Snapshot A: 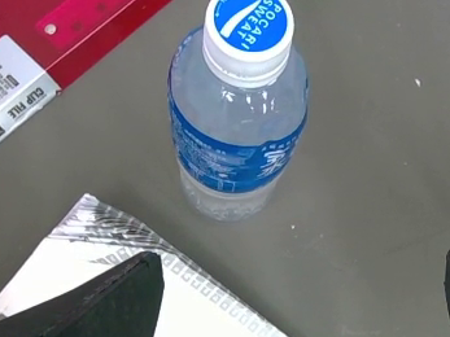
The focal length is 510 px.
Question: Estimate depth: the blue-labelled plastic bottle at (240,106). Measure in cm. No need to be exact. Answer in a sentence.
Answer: The photo places the blue-labelled plastic bottle at (240,106) at a depth of 19 cm.

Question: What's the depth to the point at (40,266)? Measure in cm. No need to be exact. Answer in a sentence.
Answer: The z-distance from the camera to the point at (40,266) is 33 cm.

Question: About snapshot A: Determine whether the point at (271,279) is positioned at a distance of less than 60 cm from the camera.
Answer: yes

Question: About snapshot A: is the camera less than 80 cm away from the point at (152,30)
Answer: yes

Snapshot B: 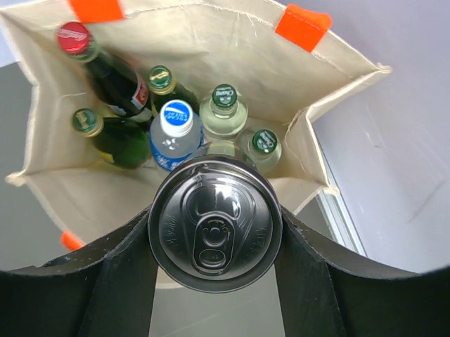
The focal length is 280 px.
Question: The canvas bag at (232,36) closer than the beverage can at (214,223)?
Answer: no

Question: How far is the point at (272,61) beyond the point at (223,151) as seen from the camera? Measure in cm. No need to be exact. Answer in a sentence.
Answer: Subtracting the depth of the point at (223,151) from that of the point at (272,61) gives 18 cm.

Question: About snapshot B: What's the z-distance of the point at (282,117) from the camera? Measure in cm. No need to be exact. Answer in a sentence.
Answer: From where the picture was taken, the point at (282,117) is about 43 cm away.

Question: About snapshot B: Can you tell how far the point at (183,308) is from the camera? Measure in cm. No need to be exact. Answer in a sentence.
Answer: From the lens, the point at (183,308) is about 44 cm away.

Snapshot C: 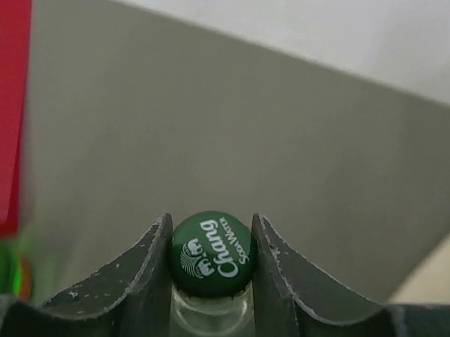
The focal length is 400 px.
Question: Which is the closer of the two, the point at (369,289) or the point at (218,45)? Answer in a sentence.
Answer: Between the point at (369,289) and the point at (218,45), the one that comes first in depth is the point at (369,289).

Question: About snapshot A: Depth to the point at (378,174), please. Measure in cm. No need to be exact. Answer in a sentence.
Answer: The distance between the lens and the point at (378,174) is 37 cm.

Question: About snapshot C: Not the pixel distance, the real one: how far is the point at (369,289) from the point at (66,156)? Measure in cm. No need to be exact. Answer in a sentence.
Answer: The vector from the point at (369,289) to the point at (66,156) has a length of 24 cm.

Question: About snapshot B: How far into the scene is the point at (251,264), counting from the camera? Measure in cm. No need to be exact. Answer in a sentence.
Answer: From where the picture was taken, the point at (251,264) is about 11 cm away.

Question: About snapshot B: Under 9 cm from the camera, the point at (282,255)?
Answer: no

